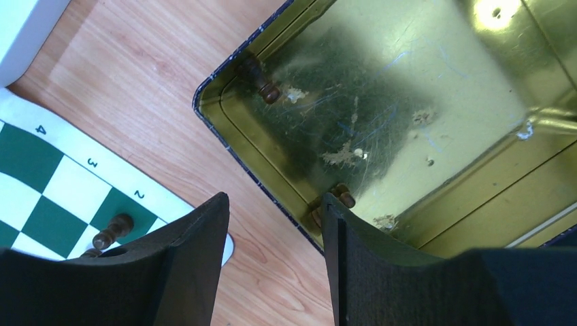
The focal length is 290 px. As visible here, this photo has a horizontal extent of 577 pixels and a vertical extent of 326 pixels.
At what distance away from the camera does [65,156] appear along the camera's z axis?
19.5cm

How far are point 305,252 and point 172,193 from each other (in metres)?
0.103

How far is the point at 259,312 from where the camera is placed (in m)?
0.228

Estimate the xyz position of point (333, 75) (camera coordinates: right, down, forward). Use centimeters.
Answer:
(2.9, -5.3, 17.7)

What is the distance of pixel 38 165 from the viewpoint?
197 mm

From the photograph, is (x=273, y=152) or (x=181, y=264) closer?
(x=181, y=264)

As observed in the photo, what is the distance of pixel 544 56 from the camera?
17.2cm

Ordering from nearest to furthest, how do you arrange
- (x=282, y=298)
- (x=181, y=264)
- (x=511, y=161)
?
(x=181, y=264)
(x=511, y=161)
(x=282, y=298)

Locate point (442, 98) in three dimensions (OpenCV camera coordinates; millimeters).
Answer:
(97, -39, 180)

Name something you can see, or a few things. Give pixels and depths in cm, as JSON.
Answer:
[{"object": "gold tin", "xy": [408, 102], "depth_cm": 18.1}]

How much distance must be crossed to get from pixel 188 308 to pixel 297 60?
0.143 metres

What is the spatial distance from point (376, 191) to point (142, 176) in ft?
0.522

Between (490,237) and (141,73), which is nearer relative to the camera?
(141,73)

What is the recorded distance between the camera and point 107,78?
182 mm

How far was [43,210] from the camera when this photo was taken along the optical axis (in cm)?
20.6

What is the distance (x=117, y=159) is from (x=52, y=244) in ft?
0.289

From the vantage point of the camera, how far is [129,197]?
202mm

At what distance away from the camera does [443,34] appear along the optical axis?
0.557 feet
